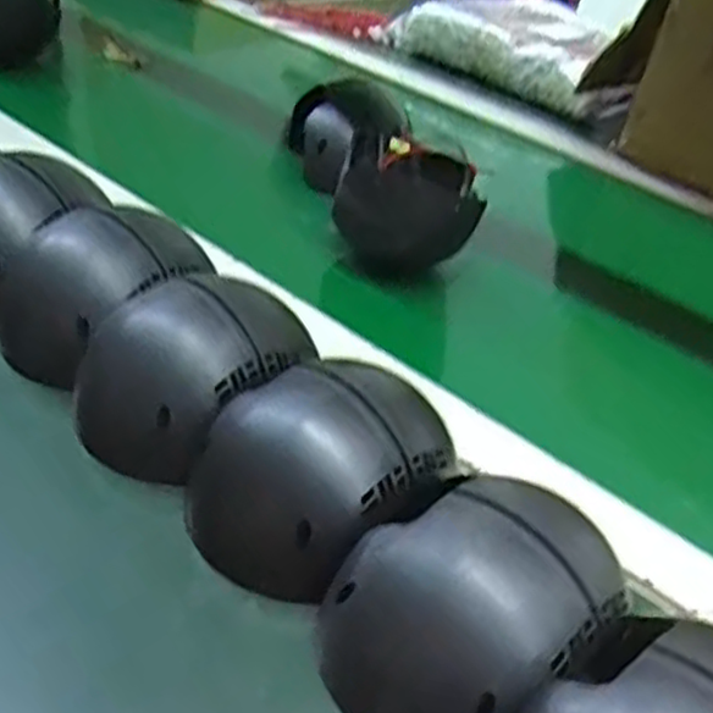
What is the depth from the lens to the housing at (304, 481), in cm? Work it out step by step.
Edges: (208, 563), (408, 382)
Real size across the line of sight ≈ 11.8 cm
Size in pixels = √((408 - 208)² + (563 - 382)²) = 270 px
Focal length ≈ 830 px
Depth = focal length × real size / size in pixels = 830 × 11.8 / 270 = 36.3 cm
